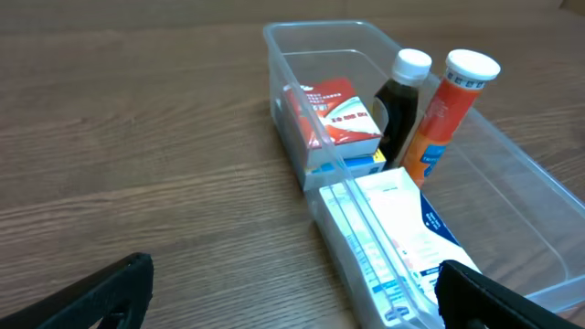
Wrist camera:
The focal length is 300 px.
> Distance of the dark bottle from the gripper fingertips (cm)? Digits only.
21.5
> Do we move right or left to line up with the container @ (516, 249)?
right
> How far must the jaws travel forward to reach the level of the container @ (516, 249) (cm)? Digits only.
13.3
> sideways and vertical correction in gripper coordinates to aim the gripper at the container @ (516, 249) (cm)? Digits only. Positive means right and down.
20.0, 11.2
